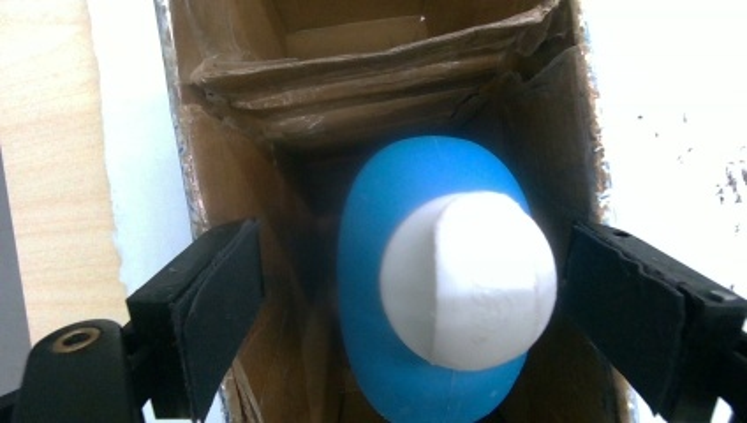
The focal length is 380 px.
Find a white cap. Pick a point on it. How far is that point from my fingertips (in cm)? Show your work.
Where the fingertips would meet: at (406, 237), depth: about 11.4 cm
White cap: at (467, 265), depth: about 6.2 cm
Forward = object depth - fingertip depth = 6.2 - 11.4 = -5.2 cm
Right of the fingertips: about 0.6 cm
Down from the fingertips: about 0.1 cm
Distance = sqrt(forward^2 + right^2 + down^2) = sqrt((-5.2)^2 + 0.6^2 + 0.1^2) = 5.2 cm
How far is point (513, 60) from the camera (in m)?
0.122
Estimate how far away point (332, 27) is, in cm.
25.9
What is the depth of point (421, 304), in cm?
6.5
